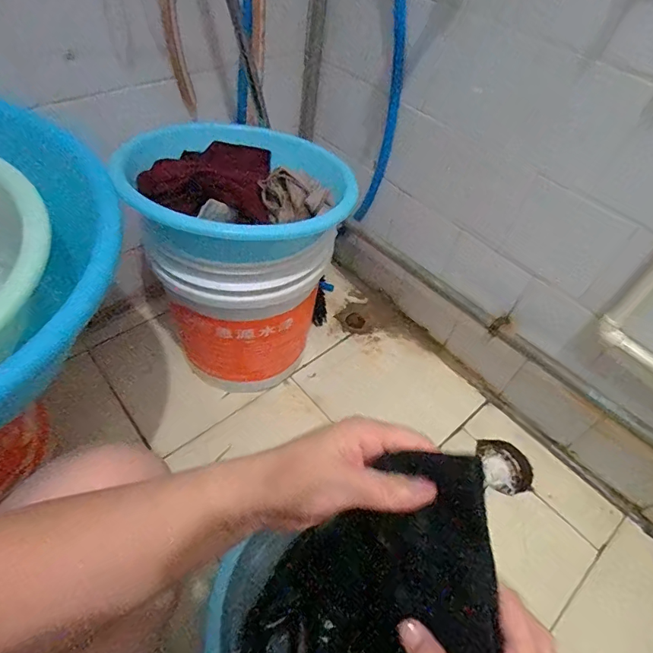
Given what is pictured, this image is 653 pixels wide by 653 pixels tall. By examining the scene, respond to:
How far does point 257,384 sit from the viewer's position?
847 millimetres

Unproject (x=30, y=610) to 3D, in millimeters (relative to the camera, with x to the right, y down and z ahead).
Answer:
(-170, 163, 248)

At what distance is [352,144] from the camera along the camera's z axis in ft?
3.074

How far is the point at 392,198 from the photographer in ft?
2.924

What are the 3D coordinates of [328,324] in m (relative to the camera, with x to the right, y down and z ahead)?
(0.003, -0.006, 1.000)

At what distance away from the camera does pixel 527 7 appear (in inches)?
22.68

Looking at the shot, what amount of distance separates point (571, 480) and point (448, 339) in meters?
0.352

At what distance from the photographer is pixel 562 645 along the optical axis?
681 mm

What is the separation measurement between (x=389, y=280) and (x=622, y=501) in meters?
0.613

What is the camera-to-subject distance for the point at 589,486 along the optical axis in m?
0.852

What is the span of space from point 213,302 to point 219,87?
424 millimetres

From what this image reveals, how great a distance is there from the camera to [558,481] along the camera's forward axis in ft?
2.777

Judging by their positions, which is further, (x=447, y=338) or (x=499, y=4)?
(x=447, y=338)

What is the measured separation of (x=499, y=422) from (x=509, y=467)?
8.7 centimetres

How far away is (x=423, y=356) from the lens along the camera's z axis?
98.0 cm

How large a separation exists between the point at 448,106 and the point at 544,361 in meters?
0.483

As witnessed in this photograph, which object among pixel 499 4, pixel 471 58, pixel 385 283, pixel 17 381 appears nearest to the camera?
pixel 17 381

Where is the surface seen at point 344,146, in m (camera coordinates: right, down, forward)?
(0.039, -0.392, 0.939)

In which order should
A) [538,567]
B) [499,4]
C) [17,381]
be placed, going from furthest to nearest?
[538,567], [499,4], [17,381]

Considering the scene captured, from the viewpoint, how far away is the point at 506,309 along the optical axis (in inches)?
31.23

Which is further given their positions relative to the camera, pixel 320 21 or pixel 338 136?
pixel 338 136

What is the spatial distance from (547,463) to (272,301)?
0.637 metres

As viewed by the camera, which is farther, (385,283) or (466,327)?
(385,283)
